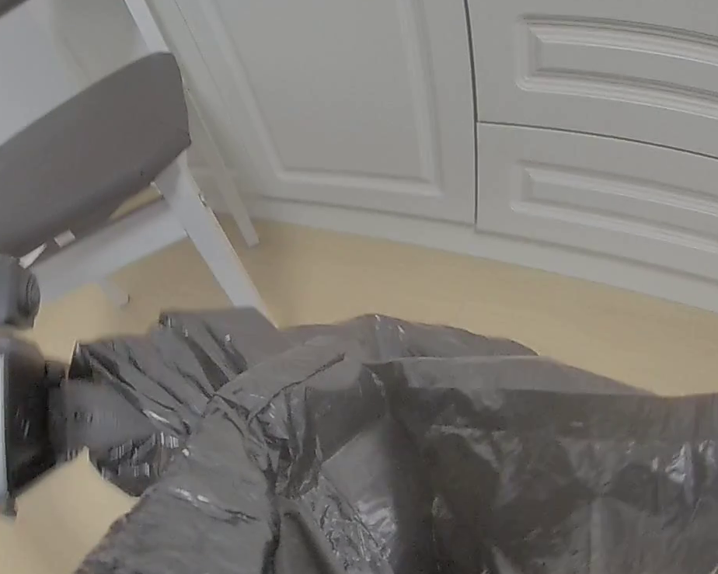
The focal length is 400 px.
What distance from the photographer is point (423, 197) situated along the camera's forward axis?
2.100ft

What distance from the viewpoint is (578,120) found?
441 millimetres

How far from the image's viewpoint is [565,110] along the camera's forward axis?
440 millimetres

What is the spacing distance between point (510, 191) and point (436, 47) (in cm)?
22.0

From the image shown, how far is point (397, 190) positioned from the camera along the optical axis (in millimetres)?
649

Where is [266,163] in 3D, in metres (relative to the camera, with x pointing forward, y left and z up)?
(0.712, 0.163, 0.229)

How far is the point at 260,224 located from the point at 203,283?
0.607ft

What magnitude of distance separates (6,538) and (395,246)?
0.921 meters

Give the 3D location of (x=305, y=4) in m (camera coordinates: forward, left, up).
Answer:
(0.442, 0.048, 0.352)

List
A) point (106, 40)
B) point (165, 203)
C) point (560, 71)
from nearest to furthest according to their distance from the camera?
point (165, 203), point (560, 71), point (106, 40)

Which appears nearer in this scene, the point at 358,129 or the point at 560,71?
the point at 560,71

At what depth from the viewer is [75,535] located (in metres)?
0.475

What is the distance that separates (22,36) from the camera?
1.803 ft

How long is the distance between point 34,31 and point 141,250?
723mm

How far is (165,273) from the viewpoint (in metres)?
0.831

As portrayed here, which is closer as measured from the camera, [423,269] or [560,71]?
[560,71]

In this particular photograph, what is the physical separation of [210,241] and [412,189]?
14.97 inches

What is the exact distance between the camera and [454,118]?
50.8cm

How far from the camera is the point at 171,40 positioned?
540mm

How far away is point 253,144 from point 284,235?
0.706 feet

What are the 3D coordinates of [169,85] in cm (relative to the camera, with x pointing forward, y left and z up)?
(36.4, 18.8, 21.7)

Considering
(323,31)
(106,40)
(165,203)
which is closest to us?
(165,203)
